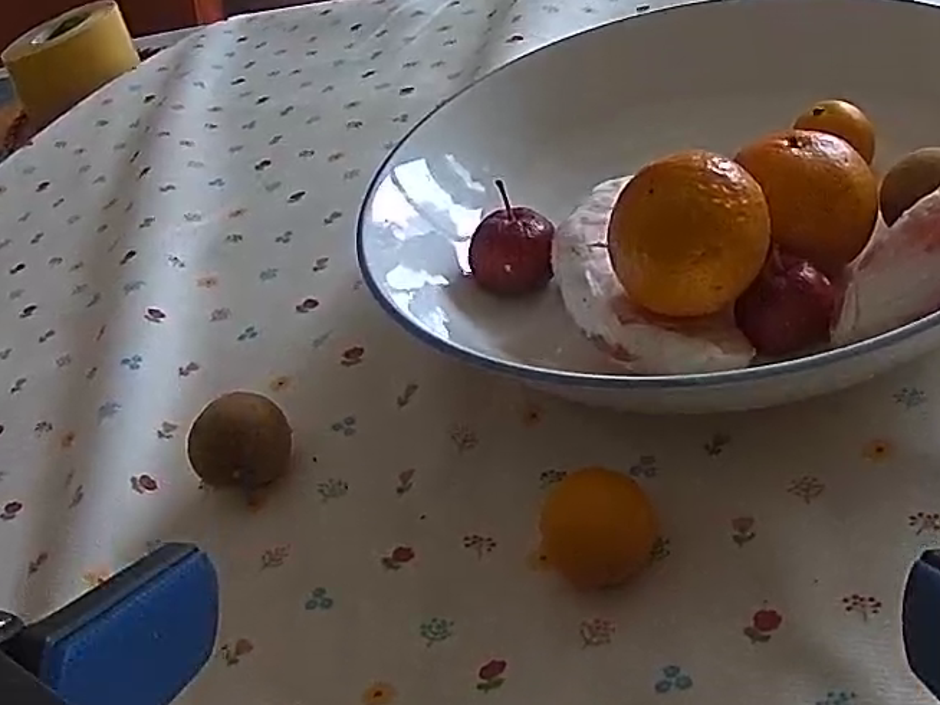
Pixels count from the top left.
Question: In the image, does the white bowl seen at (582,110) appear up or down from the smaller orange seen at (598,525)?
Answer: up

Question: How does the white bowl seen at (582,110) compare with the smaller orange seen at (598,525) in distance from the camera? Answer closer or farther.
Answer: farther

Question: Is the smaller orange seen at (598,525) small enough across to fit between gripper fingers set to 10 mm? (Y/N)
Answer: N

